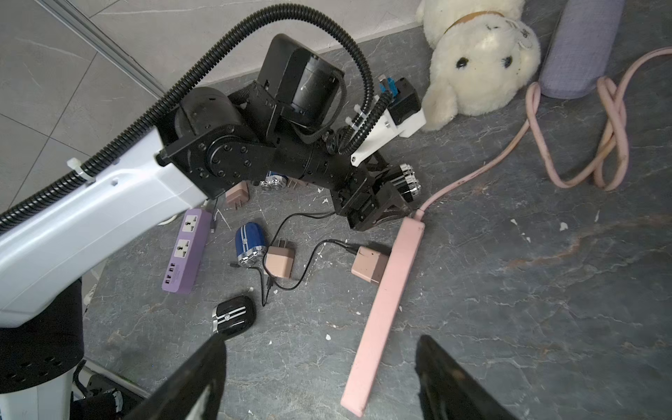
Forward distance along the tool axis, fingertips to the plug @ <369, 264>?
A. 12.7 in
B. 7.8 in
B
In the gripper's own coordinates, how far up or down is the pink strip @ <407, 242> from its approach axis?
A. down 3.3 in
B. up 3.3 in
A
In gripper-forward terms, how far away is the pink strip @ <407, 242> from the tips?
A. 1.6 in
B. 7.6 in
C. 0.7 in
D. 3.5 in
B
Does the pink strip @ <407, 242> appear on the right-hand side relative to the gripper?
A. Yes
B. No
A
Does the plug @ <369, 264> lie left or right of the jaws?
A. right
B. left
A
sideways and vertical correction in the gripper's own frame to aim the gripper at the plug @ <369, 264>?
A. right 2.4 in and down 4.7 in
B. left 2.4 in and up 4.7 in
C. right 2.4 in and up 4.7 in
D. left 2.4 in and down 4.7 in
A
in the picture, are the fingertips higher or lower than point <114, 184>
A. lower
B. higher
A
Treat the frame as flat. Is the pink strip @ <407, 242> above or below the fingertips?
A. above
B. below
A
